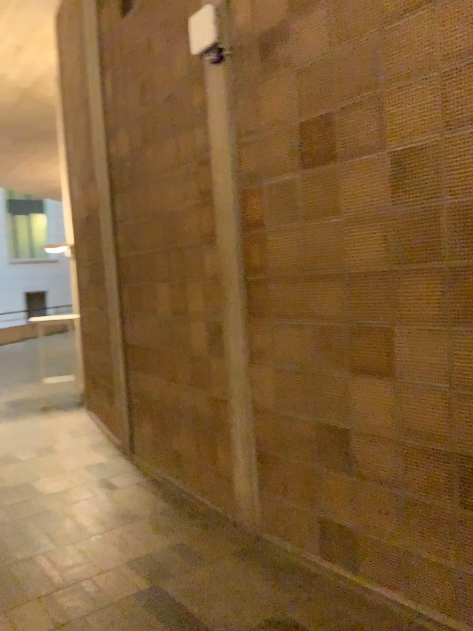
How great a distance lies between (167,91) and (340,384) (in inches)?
89.9

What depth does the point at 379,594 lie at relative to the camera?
2.49 m

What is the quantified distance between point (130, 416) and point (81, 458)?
0.64 metres

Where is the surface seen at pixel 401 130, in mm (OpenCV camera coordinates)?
(681, -759, 2205)

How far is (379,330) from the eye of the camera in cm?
238

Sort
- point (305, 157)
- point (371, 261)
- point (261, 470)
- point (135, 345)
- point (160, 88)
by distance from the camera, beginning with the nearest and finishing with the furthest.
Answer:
point (371, 261) → point (305, 157) → point (261, 470) → point (160, 88) → point (135, 345)

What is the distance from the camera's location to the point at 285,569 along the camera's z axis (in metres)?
2.82

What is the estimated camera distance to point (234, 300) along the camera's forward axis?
3.07m

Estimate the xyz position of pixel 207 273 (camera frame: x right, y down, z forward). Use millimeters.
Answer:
(-191, -251, 3326)

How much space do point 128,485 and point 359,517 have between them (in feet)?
7.15

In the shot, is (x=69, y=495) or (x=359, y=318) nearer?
(x=359, y=318)

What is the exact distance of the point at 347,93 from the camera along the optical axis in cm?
239

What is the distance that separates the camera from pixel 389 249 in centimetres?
231

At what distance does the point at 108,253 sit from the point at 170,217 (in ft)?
4.20

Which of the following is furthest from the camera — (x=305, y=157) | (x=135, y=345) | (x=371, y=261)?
(x=135, y=345)

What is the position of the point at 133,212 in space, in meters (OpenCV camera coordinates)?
(-0.83, -0.81, 4.21)

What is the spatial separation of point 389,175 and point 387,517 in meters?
1.54

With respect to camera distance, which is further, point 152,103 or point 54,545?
point 152,103

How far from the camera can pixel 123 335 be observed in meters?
4.67

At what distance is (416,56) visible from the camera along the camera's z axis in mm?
2123

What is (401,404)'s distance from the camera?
2.33 metres

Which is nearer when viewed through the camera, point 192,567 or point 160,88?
point 192,567

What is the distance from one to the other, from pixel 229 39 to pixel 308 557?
2845 mm
